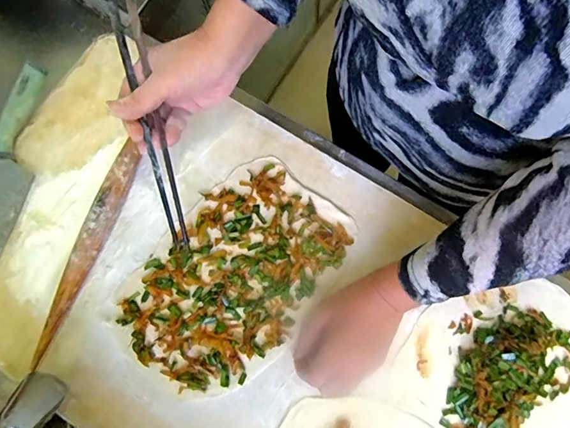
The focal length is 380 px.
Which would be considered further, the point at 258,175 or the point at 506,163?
the point at 258,175

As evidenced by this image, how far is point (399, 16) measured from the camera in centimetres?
24.4

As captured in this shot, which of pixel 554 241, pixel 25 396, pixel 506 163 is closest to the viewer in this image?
pixel 554 241

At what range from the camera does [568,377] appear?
15.16 inches

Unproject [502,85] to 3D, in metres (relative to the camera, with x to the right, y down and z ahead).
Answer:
(0.134, -0.079, 0.227)

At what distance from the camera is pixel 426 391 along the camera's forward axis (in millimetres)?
398

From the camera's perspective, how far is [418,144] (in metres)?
0.377

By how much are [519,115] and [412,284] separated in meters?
0.171

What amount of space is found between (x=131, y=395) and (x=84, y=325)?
3.63 inches

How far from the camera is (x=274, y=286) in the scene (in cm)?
42.4

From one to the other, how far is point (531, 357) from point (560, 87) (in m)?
0.292

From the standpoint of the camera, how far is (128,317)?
17.03 inches

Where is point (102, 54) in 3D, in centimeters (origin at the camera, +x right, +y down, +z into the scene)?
(-23.2, -20.4, 50.3)

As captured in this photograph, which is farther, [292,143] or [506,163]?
[292,143]

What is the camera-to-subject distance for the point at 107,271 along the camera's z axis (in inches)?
17.56

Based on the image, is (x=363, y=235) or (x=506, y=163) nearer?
(x=506, y=163)

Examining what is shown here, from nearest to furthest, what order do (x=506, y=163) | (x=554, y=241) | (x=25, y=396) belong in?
(x=554, y=241) → (x=506, y=163) → (x=25, y=396)

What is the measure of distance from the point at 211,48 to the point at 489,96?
0.784ft

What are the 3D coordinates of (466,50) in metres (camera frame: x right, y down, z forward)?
(0.108, -0.097, 0.222)

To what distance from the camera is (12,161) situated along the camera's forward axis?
478 millimetres

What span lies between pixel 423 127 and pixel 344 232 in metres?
0.142

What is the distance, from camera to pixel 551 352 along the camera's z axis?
39.0cm

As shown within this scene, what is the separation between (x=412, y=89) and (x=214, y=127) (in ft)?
0.781
